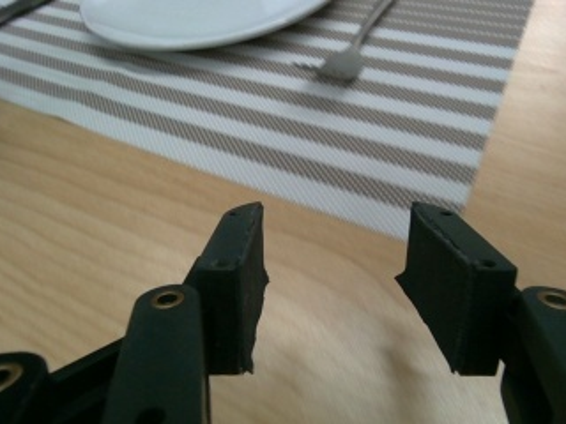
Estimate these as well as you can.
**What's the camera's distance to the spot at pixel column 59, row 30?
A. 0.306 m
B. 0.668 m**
A

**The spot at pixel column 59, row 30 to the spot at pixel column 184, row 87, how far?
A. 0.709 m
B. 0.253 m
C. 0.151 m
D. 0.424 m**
C

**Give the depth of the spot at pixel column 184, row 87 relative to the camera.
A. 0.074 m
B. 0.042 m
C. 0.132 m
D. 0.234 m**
D

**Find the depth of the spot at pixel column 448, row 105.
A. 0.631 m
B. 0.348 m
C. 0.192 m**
C

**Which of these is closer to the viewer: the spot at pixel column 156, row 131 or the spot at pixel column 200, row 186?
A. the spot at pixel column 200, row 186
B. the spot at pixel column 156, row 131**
A

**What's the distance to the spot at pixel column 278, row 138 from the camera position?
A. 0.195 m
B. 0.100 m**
A

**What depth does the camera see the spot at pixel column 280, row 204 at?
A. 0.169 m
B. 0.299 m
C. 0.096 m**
A

